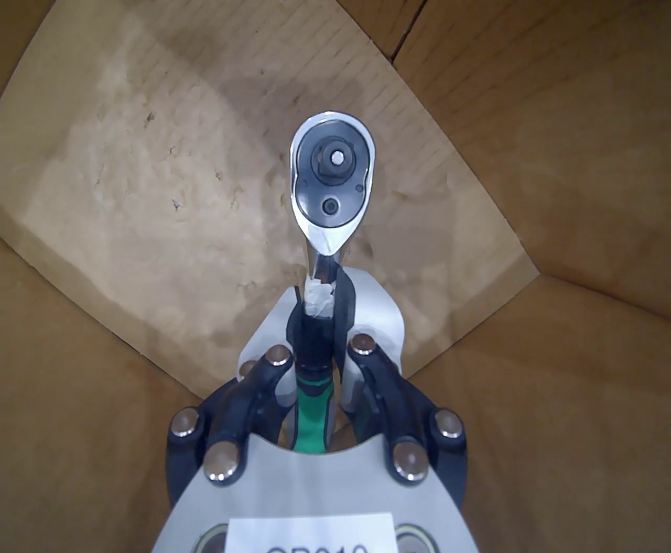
what is distance of the point at 263,486 to the camera
Give it in centimetres. No need to be exact. Say it as you would aloud. -> Six centimetres.
The point at 447,440 is how far from the camera, in centimetres? No need to be exact. Say it as you would aloud. -> Seven centimetres.
the depth at the point at 313,311, in centimetres? No need to be exact. Say it as you would aloud. -> Twelve centimetres.
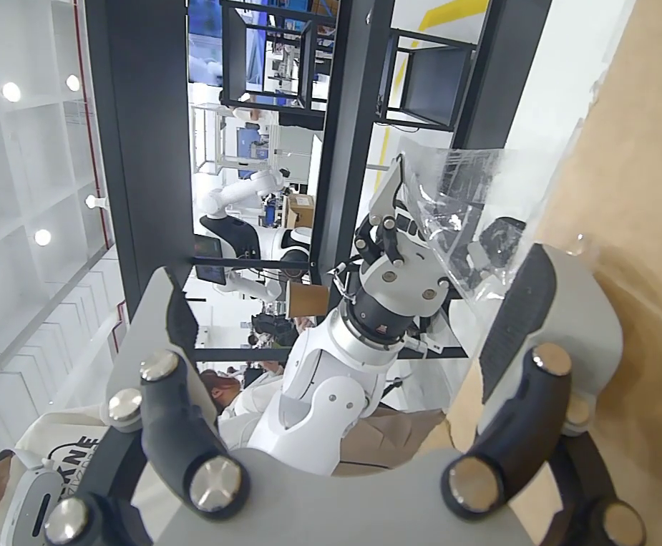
what is distance of the point at 172,172 to the camera
Give it in centimetres. No need to be exact. Say it as you would aloud. -> Sixty-four centimetres.
The point at 120,41 is how far from the camera, in centimetres? No need to be exact. Say it as you would aloud. -> Forty-one centimetres.
the depth at the point at 287,438, in centimetres? No need to be exact. Say it as you would aloud. -> Thirty-seven centimetres.
